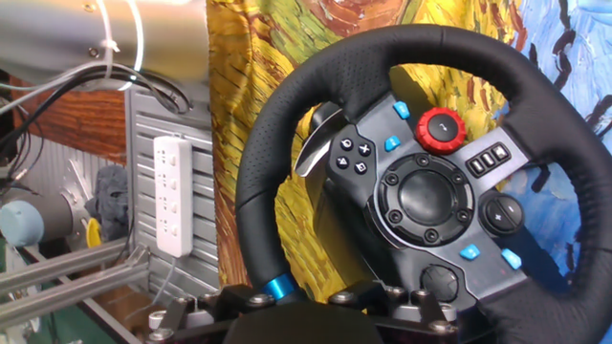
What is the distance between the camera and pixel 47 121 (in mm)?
1190

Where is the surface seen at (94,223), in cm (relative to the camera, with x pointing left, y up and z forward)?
(52.6, -13.4, 106.3)

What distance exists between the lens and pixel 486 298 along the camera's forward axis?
29.1cm

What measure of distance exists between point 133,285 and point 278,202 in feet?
1.41

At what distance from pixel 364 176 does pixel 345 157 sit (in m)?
0.02

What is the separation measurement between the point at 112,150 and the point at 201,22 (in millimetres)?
572

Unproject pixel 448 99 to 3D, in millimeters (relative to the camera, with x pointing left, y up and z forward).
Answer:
(-143, 71, 447)

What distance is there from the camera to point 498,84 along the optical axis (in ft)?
1.11

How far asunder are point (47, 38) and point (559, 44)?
0.49m

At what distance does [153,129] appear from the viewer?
790 mm

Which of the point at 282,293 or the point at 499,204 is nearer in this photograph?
the point at 282,293

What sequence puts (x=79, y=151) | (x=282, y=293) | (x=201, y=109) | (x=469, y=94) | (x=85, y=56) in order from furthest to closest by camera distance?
(x=79, y=151) → (x=201, y=109) → (x=85, y=56) → (x=469, y=94) → (x=282, y=293)

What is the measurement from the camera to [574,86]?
1.270 feet

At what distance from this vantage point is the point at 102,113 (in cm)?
101.4

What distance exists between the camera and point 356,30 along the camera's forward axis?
50.7cm

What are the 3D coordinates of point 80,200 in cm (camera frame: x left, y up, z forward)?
(58.9, -8.2, 112.1)

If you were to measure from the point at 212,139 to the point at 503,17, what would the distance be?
401 mm

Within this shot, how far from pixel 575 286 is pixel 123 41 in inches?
19.39

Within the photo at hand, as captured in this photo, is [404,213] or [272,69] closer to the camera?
[404,213]

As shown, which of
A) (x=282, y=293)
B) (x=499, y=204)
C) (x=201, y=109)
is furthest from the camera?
(x=201, y=109)

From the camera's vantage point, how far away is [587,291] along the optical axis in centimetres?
27.9

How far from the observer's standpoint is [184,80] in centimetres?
59.3

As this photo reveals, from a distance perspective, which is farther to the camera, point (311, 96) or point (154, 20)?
point (154, 20)
